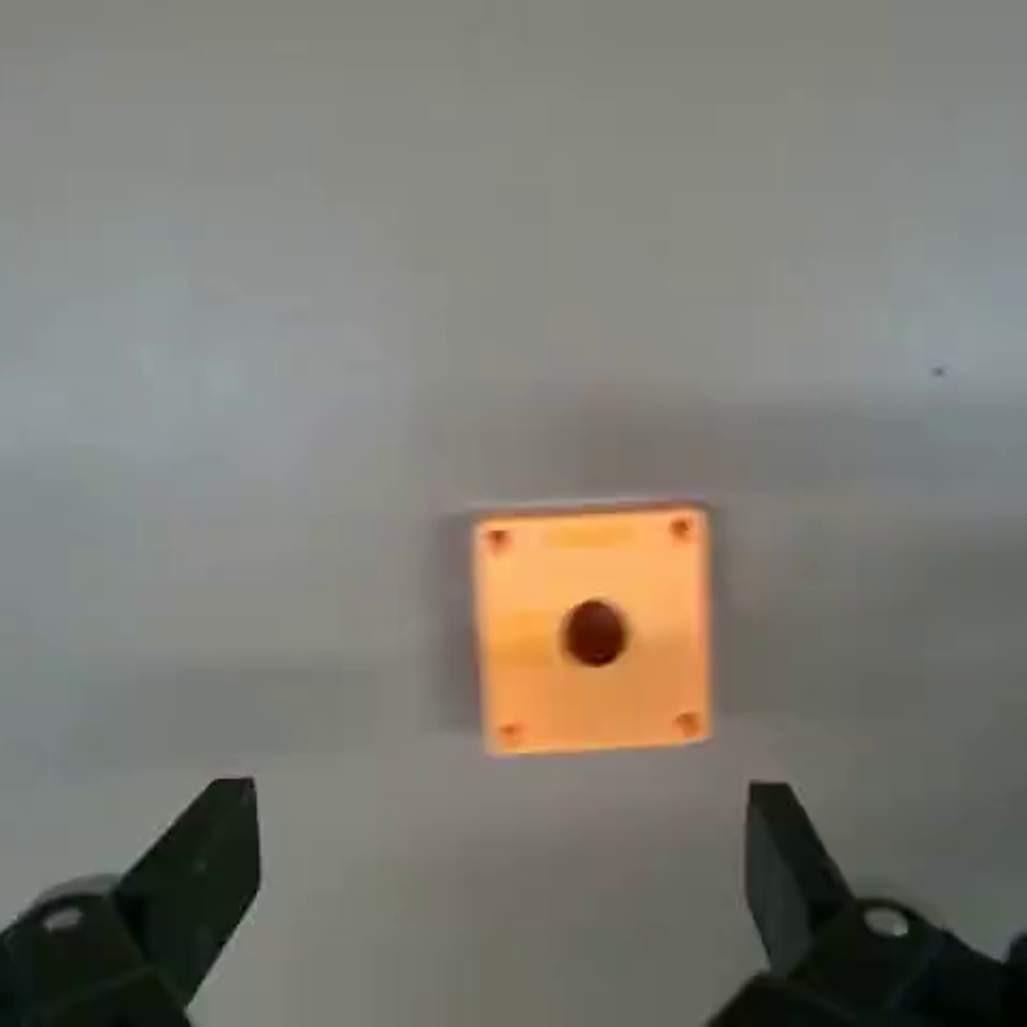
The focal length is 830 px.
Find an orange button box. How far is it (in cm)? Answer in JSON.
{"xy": [591, 632], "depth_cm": 26.5}
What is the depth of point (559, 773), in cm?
29.8
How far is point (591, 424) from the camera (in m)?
0.28
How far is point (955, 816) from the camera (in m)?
0.30
